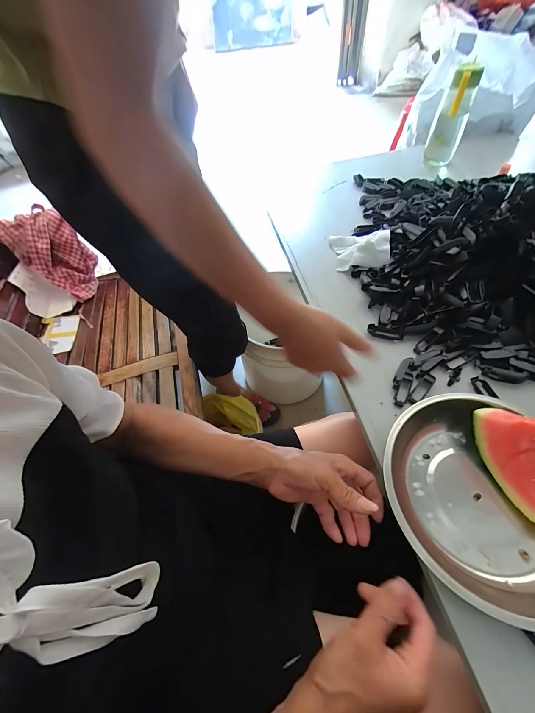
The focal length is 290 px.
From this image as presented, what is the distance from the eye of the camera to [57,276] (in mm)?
1011

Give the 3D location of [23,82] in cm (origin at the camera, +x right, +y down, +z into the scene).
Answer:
(-28.4, -32.0, 33.3)

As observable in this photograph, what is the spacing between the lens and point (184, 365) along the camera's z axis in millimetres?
799

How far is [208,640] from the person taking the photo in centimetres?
34.0

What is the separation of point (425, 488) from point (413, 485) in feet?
0.044

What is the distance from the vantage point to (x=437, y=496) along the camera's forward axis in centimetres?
33.0

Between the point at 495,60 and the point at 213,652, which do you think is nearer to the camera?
the point at 213,652

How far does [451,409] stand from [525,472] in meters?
0.089

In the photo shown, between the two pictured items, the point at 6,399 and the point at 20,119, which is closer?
the point at 6,399

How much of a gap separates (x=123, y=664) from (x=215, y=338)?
50.6cm

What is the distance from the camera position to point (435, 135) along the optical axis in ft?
2.593

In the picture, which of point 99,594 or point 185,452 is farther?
point 185,452

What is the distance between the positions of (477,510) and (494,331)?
0.816ft

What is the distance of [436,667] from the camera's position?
307mm

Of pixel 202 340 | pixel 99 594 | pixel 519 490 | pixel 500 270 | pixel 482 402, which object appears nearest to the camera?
pixel 99 594

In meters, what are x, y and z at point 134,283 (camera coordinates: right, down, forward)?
(-0.254, -0.140, 0.546)

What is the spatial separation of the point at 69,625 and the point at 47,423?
0.123 m

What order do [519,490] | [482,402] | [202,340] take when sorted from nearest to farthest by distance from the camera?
[519,490] → [482,402] → [202,340]

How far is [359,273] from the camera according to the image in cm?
54.5

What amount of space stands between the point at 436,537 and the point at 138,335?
0.887 m

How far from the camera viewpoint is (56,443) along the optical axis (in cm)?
20.3

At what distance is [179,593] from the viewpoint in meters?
0.368

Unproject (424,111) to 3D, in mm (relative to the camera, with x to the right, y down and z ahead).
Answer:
(500, -783, 912)
